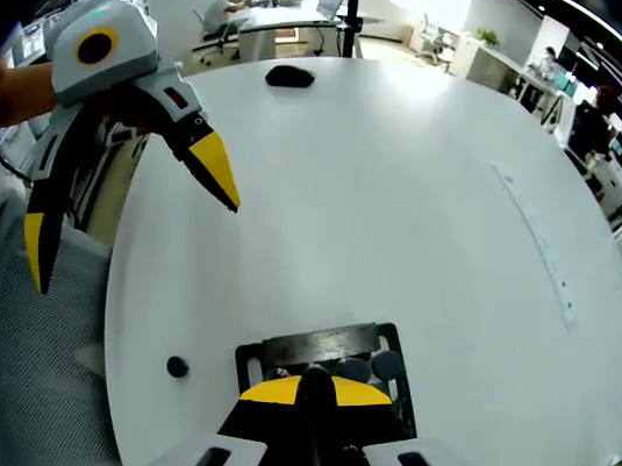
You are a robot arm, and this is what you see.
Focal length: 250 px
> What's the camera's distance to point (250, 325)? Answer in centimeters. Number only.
19.6
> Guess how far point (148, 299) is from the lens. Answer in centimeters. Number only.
20.3
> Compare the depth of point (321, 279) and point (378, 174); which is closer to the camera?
point (321, 279)
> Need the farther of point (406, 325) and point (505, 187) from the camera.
point (505, 187)
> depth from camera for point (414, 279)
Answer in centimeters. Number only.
22.4
